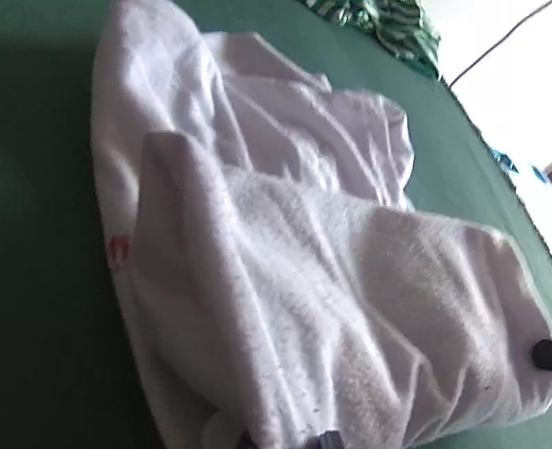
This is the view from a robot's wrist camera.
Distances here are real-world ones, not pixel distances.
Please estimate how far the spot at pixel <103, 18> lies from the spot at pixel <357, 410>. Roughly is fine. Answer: 31 cm.
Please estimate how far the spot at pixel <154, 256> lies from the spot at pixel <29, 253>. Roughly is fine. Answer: 7 cm.
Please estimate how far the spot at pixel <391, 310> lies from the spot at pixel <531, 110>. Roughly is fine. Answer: 118 cm.
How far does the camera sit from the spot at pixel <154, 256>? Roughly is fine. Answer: 16 cm.
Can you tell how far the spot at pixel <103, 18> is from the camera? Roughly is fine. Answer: 34 cm.
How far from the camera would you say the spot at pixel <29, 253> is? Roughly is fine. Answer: 20 cm.
